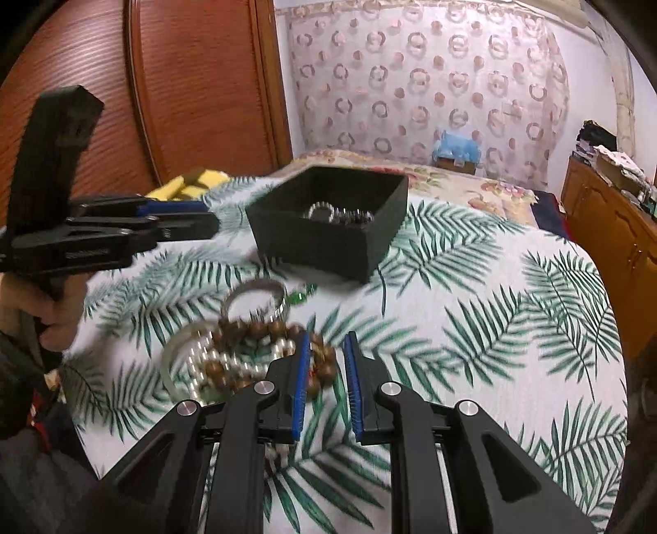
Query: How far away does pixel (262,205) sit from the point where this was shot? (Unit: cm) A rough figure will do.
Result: 25 centimeters.
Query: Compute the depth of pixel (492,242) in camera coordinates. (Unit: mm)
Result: 242 millimeters.
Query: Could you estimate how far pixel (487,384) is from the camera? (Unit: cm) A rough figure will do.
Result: 13 centimeters.
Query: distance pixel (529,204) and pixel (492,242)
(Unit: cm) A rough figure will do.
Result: 105 centimeters.
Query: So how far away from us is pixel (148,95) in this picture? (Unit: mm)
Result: 554 millimeters.
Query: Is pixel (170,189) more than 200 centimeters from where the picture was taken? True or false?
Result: False.
